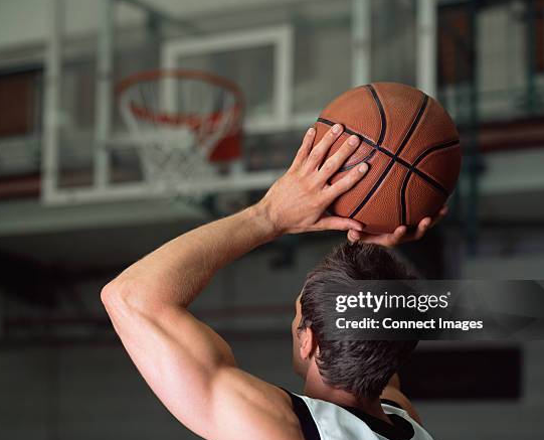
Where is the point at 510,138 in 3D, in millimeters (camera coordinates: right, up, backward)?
(1333, 455, -4978)

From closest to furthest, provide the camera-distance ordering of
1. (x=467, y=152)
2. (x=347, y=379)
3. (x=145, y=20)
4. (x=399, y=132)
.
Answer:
(x=347, y=379)
(x=399, y=132)
(x=467, y=152)
(x=145, y=20)

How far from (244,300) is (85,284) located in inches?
61.5

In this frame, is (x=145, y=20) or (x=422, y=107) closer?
(x=422, y=107)

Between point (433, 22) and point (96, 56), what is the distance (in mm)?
2563

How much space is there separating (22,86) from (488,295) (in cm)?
674

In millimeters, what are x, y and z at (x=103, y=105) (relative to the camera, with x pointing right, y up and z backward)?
(-972, 659, -5111)

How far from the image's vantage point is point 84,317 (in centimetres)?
784

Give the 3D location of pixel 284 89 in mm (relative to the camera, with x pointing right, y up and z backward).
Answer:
(68, 741, -5046)

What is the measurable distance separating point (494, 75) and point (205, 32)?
191cm

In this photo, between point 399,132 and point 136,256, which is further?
point 136,256

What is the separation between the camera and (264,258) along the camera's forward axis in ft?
24.1

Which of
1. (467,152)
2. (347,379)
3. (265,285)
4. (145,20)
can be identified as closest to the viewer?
(347,379)

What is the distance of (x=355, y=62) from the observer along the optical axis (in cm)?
467

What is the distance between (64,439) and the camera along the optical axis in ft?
25.7

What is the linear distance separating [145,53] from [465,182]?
2.22 meters

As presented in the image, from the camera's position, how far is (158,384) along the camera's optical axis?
1.21m

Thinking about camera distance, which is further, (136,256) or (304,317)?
(136,256)

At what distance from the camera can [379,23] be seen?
4.86 metres

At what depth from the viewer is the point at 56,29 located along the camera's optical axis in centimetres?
529

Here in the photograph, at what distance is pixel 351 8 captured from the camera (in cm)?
560

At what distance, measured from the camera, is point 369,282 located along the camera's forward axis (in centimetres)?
140

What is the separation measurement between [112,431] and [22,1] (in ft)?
12.2
